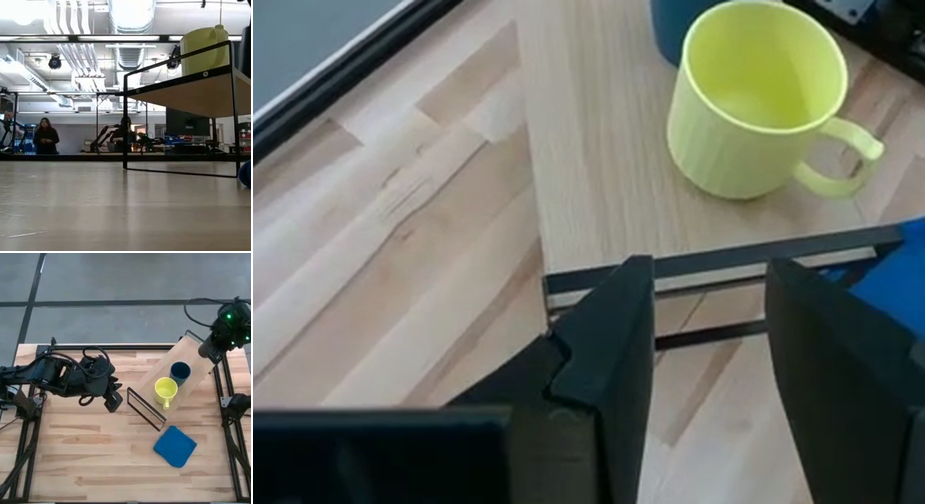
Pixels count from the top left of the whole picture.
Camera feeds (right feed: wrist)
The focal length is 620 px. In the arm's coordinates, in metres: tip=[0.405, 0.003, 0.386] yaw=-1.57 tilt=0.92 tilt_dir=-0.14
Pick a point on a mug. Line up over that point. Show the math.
Mug: pixel (762, 97)
Spot straight below the gripper: (571, 484)
Gap right in the picture ≈ 0.089 m
Gap up in the picture ≈ 0.198 m
Picture right, in the arm's axes = (cos(yaw), sin(yaw)) = (cos(-1.57), sin(-1.57)) = (0.001, -1.000)
Picture up, in the arm's axes = (-sin(yaw), cos(yaw)) = (1.000, 0.001)
Move = gap right × picture right + gap up × picture up = 0.089 × (0.001, -1.000) + 0.198 × (1.000, 0.001) = (0.198, -0.089) m
Goal = tip + move = (0.405, 0.003) + (0.198, -0.089) = (0.603, -0.086) m
Length of the move = √(0.198² + (-0.089)²) = 0.217 m
Already lined up (within 0.02 m)? 0.217 ≥ 0.02, so no
